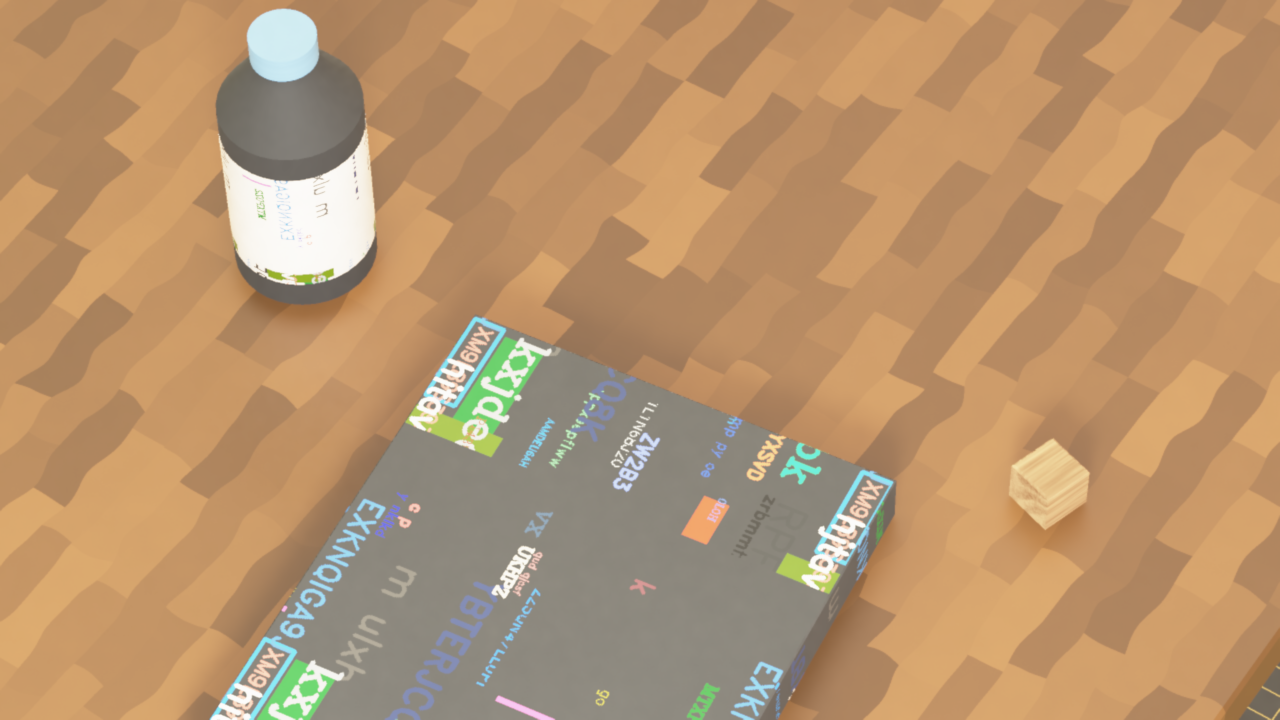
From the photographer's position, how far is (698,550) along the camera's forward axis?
1978 mm

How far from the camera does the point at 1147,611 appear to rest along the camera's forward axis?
1989mm

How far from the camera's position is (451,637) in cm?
195.3

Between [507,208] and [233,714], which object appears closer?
[233,714]

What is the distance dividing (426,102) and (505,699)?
13.87 inches

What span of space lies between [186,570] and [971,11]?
47.5 cm

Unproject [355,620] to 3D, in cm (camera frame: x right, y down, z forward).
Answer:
(-12.0, 11.0, 195.8)

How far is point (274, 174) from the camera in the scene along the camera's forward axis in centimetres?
202.1

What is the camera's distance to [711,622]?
1956 millimetres

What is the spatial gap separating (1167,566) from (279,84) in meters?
0.44

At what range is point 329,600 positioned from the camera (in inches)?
77.35

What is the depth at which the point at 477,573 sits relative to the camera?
1.97m

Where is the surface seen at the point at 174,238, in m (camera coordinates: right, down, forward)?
(-0.213, -0.056, 2.118)

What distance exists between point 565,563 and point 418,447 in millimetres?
89

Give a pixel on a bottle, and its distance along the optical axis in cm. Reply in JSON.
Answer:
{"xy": [296, 165], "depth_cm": 201.6}

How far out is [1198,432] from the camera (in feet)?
6.71
